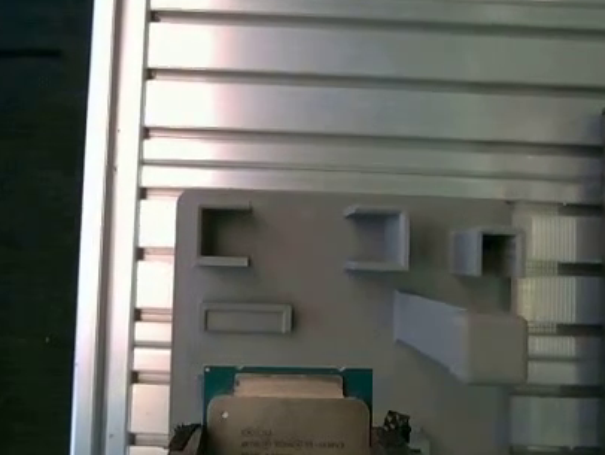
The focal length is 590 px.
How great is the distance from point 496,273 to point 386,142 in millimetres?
109

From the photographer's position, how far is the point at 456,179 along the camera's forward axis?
1.317 ft

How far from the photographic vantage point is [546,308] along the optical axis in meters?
0.403

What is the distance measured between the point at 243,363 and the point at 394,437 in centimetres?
23.4

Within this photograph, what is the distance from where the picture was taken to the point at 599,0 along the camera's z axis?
1.356 feet

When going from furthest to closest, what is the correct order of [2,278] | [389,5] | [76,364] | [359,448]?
1. [2,278]
2. [389,5]
3. [76,364]
4. [359,448]

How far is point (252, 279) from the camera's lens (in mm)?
380

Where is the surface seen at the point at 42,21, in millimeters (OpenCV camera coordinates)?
(-550, -437, 1196)

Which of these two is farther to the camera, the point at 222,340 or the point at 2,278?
the point at 2,278

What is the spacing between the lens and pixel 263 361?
377mm

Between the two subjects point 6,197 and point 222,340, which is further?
point 6,197

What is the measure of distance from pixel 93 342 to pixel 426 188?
24.1 cm

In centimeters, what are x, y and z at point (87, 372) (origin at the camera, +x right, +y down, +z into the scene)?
(-14.0, 9.4, 37.4)

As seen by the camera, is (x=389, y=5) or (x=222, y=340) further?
(x=389, y=5)

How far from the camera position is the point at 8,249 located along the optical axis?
1.175 m

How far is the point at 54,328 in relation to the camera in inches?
46.17

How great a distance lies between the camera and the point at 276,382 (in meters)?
0.164

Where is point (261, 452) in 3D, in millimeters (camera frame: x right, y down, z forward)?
(-11, 59, 154)

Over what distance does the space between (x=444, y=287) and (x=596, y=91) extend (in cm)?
16.9

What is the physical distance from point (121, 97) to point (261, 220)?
0.125 meters

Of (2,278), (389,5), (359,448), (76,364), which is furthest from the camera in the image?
(2,278)

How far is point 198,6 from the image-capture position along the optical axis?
1.280ft

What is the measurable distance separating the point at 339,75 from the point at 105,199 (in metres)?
0.176
